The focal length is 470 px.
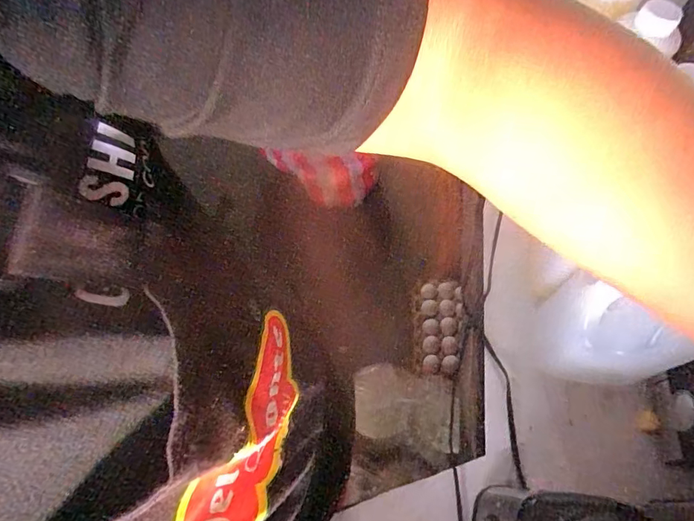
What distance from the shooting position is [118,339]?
0.16 meters

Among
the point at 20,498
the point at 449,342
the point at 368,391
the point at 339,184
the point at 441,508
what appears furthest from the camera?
the point at 339,184

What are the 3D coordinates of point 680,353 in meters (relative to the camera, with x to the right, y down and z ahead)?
(0.334, 0.093, 0.470)

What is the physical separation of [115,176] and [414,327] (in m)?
1.11

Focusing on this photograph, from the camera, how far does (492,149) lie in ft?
0.59

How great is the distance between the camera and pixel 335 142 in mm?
201

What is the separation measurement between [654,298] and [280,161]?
134.5cm

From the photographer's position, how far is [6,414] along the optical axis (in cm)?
14.7

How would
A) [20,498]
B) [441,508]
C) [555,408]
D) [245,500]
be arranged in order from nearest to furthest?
[20,498], [245,500], [441,508], [555,408]

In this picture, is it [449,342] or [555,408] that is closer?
[555,408]

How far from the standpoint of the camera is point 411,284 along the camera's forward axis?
4.176 feet

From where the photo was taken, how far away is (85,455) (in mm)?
166

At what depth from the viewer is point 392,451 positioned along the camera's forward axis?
2.346 feet

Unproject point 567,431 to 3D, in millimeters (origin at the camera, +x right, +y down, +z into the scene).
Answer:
(265, 206, 566)

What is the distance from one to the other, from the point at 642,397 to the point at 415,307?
72.0cm

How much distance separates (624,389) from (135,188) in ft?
1.98

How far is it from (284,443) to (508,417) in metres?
0.38

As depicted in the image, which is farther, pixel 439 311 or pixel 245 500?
pixel 439 311

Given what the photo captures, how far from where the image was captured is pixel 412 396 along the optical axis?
737 millimetres

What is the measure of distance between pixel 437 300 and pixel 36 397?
1.16 m

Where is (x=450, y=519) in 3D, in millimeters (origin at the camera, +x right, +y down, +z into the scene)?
(113, 285, 516)

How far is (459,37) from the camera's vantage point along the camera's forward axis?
164 millimetres

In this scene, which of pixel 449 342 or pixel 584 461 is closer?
pixel 584 461
